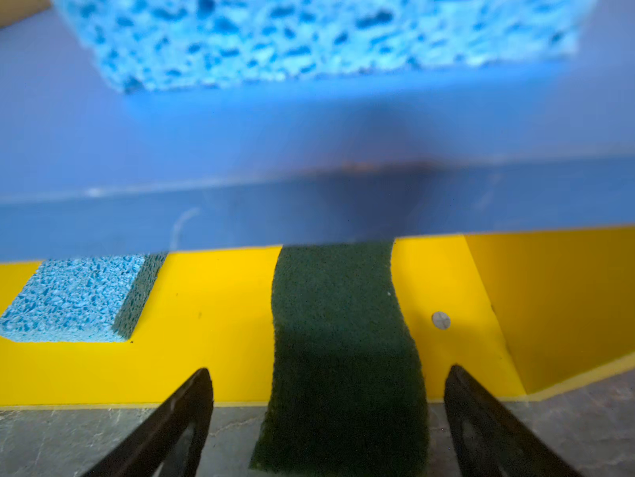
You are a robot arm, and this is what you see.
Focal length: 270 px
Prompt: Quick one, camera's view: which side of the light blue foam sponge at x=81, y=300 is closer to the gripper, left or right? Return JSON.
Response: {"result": "right"}

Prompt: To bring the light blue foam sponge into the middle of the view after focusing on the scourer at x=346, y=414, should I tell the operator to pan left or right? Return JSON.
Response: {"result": "left"}

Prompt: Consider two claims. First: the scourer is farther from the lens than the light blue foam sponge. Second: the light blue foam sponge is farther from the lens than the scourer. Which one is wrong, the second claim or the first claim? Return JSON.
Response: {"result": "the first claim"}

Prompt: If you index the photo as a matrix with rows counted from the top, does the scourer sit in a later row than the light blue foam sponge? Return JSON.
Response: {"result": "yes"}

